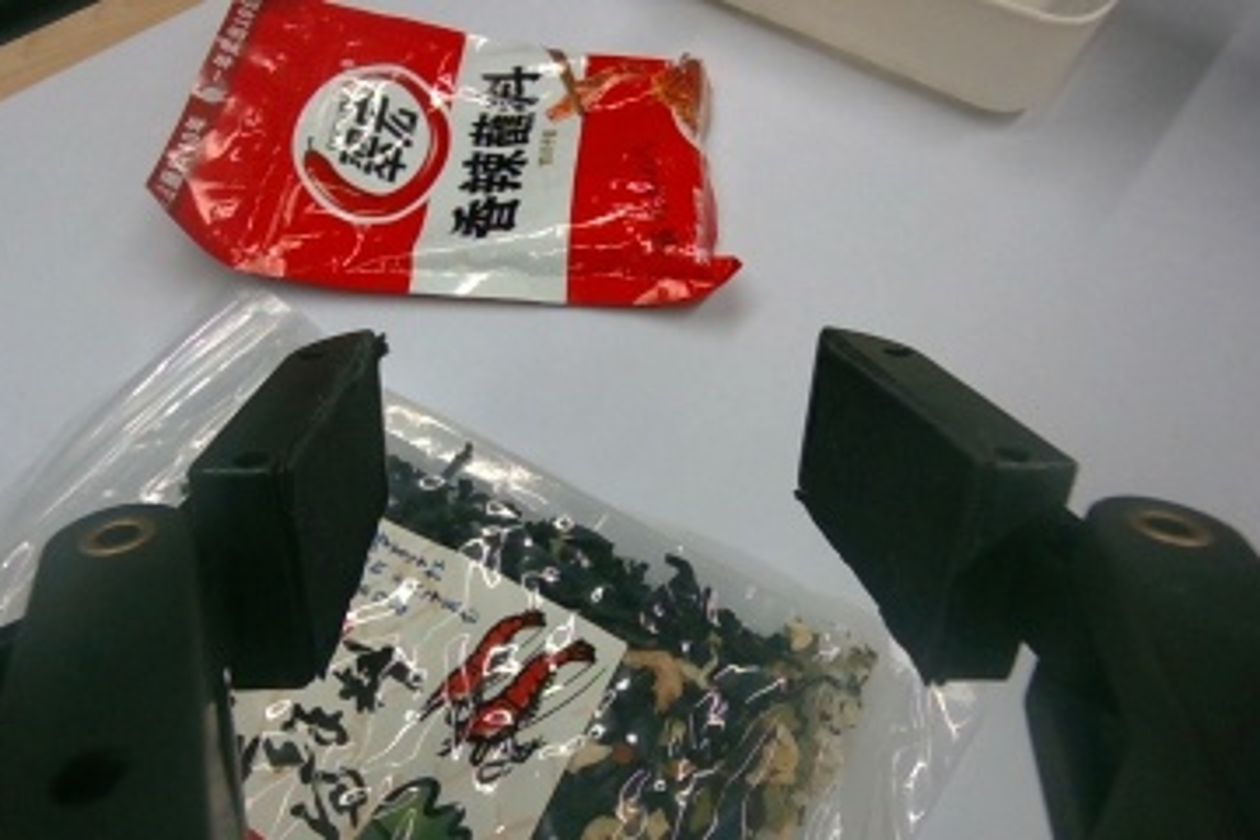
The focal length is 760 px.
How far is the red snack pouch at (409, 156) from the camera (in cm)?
29.4
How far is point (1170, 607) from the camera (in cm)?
6.1
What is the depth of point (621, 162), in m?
0.30
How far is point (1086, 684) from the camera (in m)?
0.07
